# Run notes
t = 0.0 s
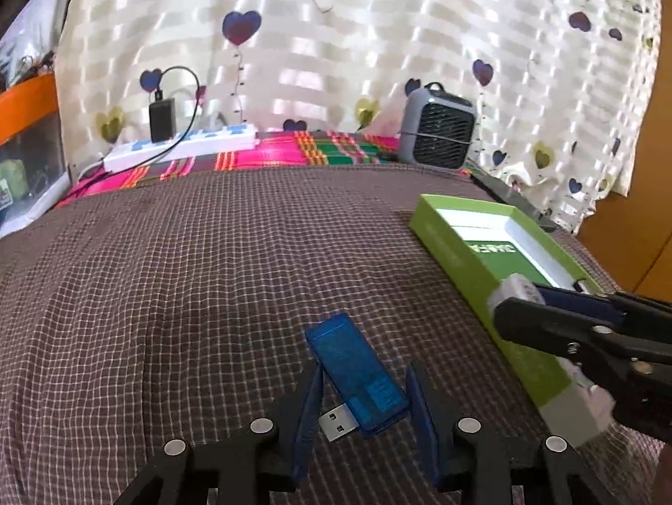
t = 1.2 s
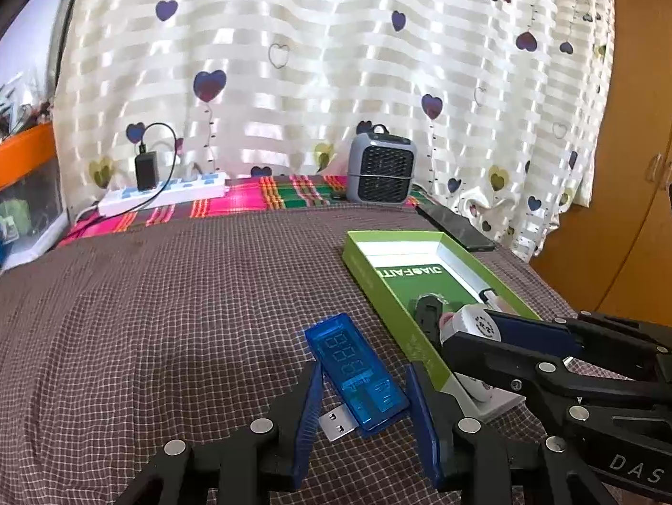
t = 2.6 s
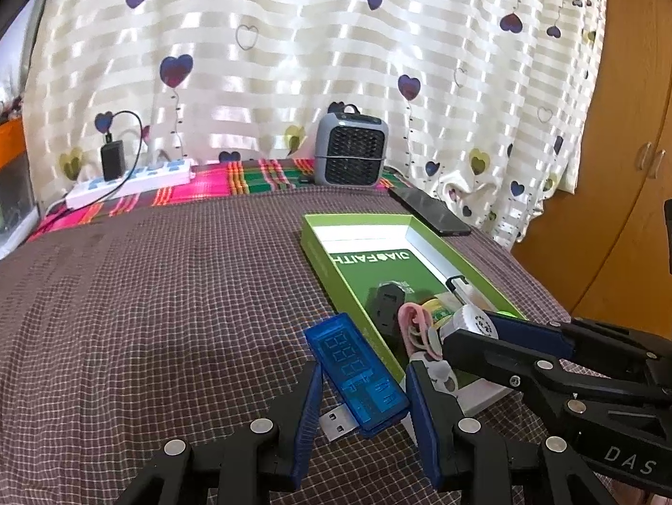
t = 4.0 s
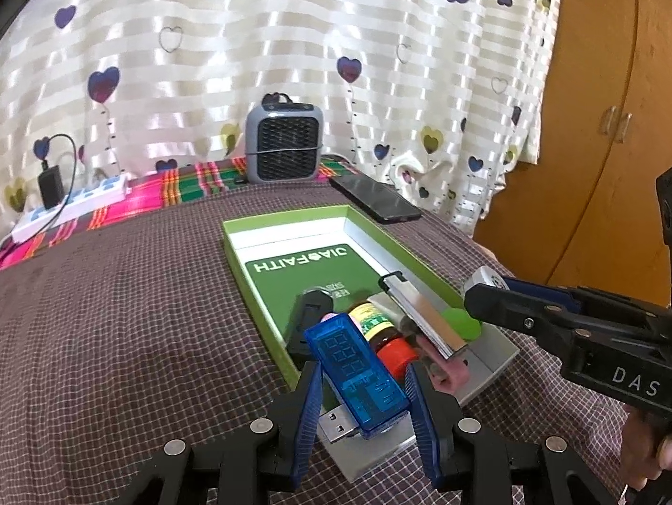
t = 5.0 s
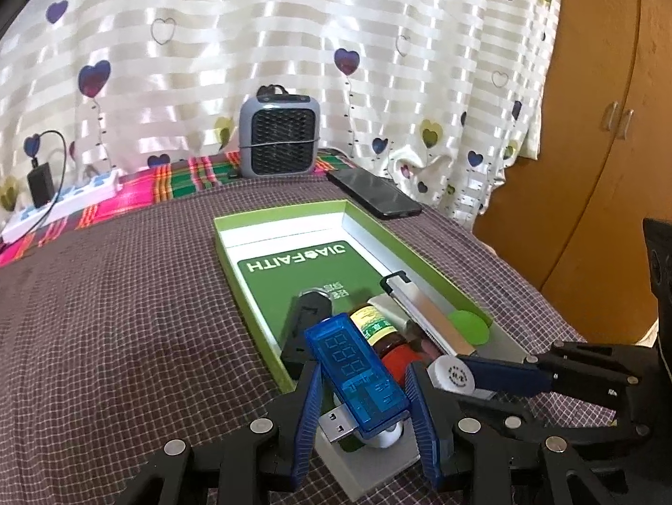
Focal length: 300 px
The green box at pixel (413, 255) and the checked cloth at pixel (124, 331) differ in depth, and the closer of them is the checked cloth.
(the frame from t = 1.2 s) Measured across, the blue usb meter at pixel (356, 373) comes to 2.1 centimeters.
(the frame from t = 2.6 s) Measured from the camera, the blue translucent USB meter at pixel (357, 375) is 11.2 centimeters away.
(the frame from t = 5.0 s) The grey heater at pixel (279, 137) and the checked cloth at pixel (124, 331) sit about 31.6 centimeters from each other.
